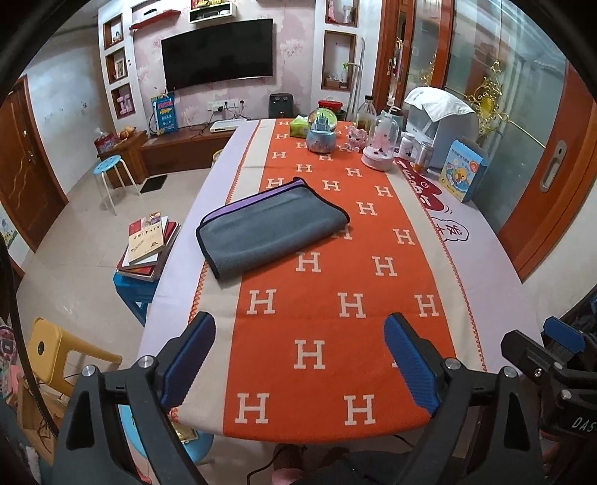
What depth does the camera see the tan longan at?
I can't tell, because I don't see any tan longan.
I'm wondering how far pixel (x=134, y=240) is from the blue box @ (x=461, y=170).
1152 millimeters.
grey towel visible?
Yes.
Point to the white covered appliance, then give the depth in millimeters.
(x=440, y=123), 569 millimeters
How far from the camera would you say pixel (x=355, y=187) is?
600 millimeters.
